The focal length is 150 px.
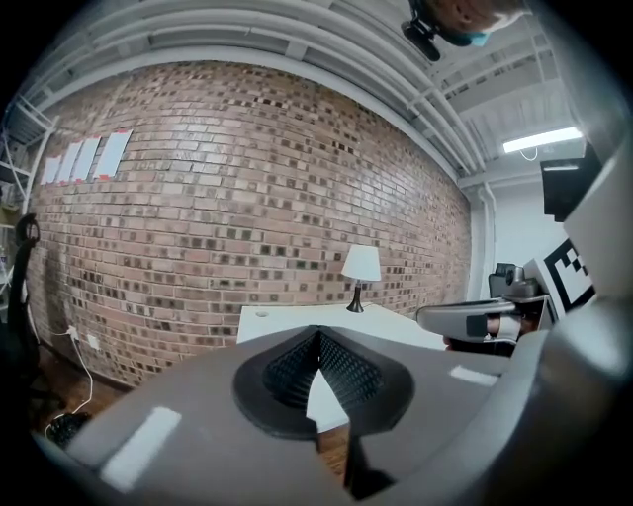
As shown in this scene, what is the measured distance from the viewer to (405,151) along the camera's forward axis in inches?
44.72

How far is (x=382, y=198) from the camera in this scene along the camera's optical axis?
0.989 metres

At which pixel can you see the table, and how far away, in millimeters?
(282,321), 561 millimeters

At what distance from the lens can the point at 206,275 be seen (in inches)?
23.02

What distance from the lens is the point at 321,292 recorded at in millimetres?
814

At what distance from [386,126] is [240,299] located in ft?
5.731

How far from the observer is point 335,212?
839mm

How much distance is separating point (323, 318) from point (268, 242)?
440mm

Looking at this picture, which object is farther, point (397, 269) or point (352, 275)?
point (397, 269)

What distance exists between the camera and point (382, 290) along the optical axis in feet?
3.281

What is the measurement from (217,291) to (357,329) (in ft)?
2.101

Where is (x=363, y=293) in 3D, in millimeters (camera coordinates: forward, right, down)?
(931, 311, 266)

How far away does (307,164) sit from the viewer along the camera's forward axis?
76.4 centimetres

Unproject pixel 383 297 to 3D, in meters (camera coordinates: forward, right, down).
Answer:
(1.009, 0.491, 0.333)

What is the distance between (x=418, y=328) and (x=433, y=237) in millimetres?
1184

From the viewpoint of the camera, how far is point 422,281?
1.230 meters

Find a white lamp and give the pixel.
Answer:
[360, 265]

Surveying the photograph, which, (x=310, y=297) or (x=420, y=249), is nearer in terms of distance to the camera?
(x=310, y=297)

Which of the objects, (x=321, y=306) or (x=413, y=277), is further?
(x=413, y=277)
